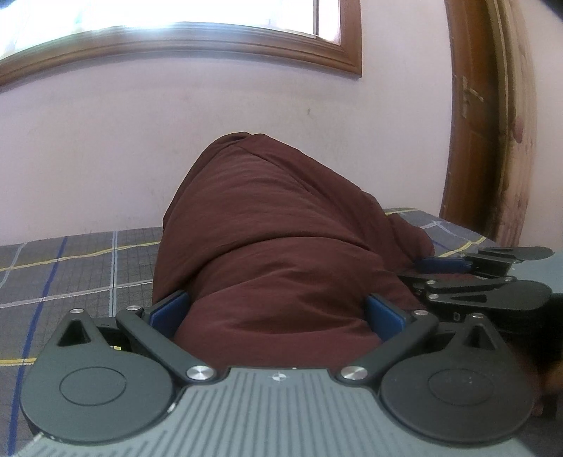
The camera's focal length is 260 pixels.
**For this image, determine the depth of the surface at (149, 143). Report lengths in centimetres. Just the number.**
43.8

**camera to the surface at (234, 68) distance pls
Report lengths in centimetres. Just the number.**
43.8

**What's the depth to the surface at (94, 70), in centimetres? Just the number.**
33.9

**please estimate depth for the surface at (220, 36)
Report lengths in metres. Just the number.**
0.397

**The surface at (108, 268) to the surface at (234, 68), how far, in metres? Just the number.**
0.421

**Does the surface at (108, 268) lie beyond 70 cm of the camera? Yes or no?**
No

